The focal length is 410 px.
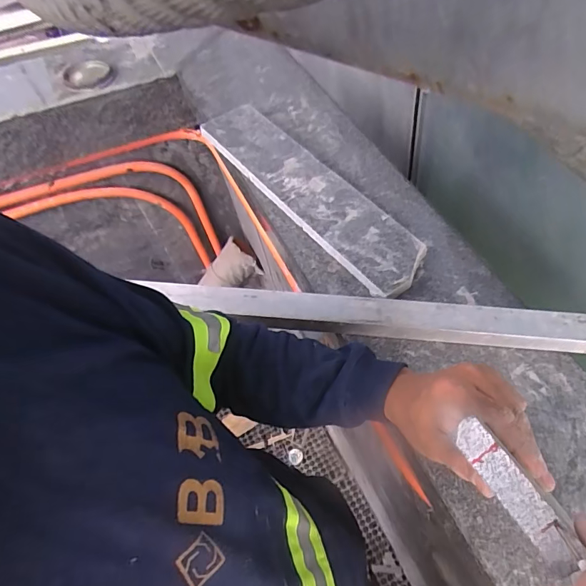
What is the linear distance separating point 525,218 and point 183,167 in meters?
0.806

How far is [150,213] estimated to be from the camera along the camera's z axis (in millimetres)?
1158

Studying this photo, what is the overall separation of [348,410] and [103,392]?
0.664 ft

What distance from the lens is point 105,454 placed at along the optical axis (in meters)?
0.201

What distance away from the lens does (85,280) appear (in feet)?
0.899

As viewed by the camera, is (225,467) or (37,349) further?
(225,467)

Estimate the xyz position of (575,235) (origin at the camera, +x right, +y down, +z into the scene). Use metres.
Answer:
(0.442, -0.091, 0.590)

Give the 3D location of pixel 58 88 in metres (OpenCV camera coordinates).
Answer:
(-0.422, -0.370, 0.914)

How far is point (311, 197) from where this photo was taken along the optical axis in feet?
2.016

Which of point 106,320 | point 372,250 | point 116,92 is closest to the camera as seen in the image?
point 106,320

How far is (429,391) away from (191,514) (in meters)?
0.170

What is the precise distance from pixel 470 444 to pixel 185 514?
153 millimetres

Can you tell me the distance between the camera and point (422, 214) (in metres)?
0.587

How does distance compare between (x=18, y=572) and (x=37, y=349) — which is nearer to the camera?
(x=18, y=572)

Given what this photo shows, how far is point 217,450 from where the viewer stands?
0.255 m

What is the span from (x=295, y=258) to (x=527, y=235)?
408mm

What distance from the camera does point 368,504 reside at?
1.317 m

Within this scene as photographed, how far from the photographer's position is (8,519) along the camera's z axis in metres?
0.159

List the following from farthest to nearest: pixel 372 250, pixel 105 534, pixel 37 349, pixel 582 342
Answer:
pixel 372 250 → pixel 582 342 → pixel 37 349 → pixel 105 534

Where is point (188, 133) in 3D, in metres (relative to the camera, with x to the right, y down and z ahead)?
(-0.208, -0.334, 0.989)

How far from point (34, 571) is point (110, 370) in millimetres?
101

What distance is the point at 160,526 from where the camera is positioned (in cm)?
19.9
